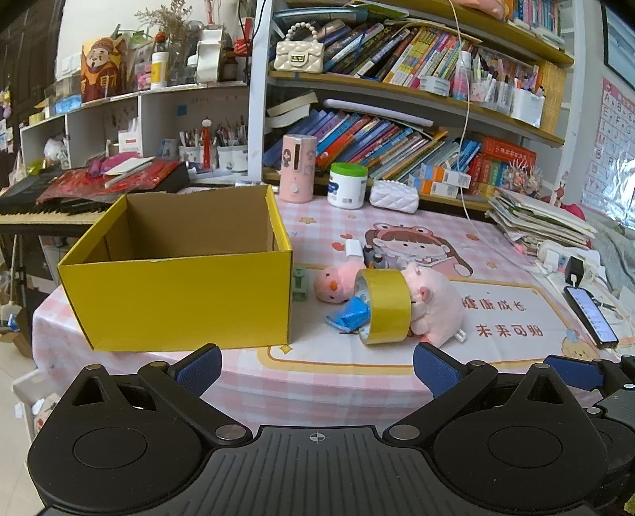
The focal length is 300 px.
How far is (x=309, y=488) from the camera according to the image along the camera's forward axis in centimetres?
4.3

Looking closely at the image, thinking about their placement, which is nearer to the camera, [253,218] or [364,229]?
[253,218]

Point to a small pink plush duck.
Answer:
[331, 284]

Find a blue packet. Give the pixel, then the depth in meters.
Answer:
(349,316), 0.347 meters

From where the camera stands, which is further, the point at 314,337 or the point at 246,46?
the point at 246,46

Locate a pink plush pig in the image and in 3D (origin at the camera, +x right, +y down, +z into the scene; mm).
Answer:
(435, 304), at (131, 35, 316)

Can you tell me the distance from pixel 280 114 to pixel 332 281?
591mm

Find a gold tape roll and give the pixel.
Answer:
(387, 306)

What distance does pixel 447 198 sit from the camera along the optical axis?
31.76 inches

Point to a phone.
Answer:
(591, 316)

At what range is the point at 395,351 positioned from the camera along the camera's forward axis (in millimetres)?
341

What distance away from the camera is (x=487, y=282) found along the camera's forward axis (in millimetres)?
499

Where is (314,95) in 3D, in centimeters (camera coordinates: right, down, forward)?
(-1.2, -50.7, 73.4)

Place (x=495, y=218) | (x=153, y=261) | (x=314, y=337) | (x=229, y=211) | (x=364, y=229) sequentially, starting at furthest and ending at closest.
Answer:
(x=495, y=218) → (x=364, y=229) → (x=229, y=211) → (x=314, y=337) → (x=153, y=261)

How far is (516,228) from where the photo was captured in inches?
25.22

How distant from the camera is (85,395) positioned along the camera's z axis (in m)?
0.067

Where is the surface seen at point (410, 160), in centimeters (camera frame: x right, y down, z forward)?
(27.5, -33.9, 81.9)

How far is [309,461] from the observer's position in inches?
2.01

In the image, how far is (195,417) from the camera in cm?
6.4

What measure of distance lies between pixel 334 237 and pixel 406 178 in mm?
413

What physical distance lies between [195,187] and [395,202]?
1.907 feet

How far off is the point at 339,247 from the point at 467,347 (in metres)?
0.295

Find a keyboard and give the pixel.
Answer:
(48, 203)
